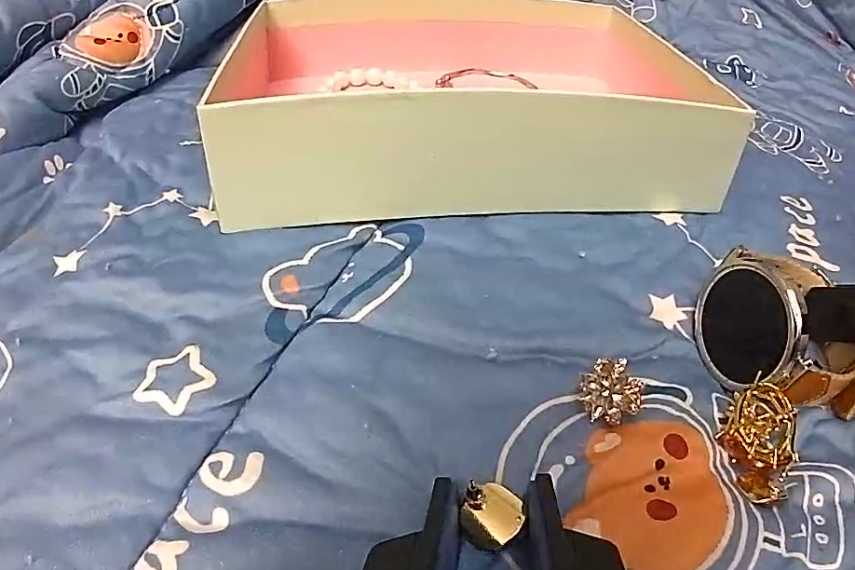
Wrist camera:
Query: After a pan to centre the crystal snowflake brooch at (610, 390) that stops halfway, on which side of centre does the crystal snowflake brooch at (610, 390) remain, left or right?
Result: right
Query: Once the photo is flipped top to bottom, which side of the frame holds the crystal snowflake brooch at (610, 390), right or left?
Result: right
